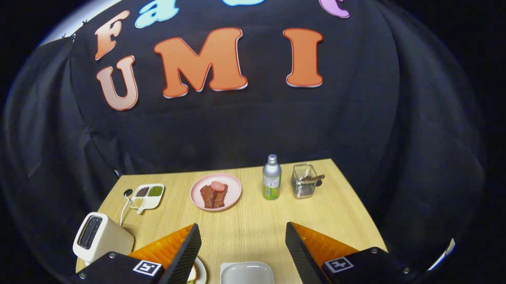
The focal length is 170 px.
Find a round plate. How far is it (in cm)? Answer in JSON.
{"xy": [225, 178], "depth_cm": 71.0}
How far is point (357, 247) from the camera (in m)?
0.345
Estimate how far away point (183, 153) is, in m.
0.842
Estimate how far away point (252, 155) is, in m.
0.813
